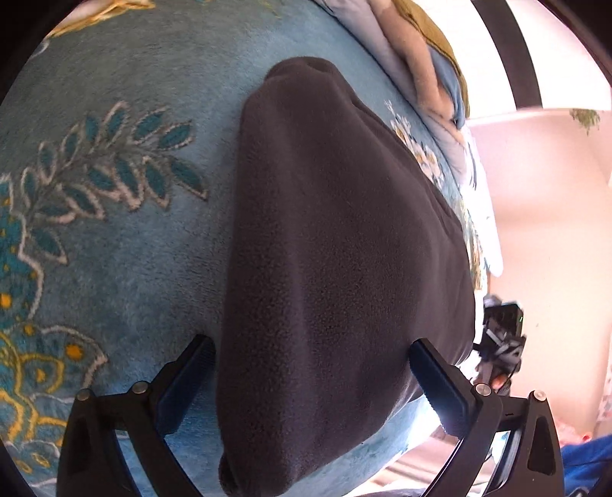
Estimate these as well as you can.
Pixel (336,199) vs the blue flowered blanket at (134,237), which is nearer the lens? The blue flowered blanket at (134,237).
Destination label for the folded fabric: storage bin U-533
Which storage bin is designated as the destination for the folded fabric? The folded fabric is designated for storage bin U-533.
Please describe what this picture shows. A two-fingered gripper is positioned over a dark, folded piece of soft fabric lying on a patterned textile, with a pale pink wall and other items in the background.
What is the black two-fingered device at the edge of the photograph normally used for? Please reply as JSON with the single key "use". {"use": "grasping and holding objects"}
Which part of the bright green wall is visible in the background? The wall is pale pink, not green.
